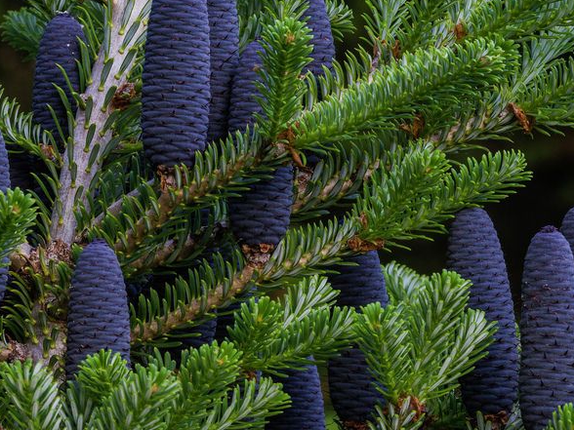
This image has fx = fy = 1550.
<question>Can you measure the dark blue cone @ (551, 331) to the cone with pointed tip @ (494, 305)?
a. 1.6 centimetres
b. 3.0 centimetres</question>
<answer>b.</answer>
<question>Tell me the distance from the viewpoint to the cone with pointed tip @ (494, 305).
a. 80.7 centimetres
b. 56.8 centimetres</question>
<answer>b.</answer>
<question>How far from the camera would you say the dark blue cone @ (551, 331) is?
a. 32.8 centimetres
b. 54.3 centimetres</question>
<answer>b.</answer>
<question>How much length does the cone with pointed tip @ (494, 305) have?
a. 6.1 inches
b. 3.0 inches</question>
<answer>b.</answer>
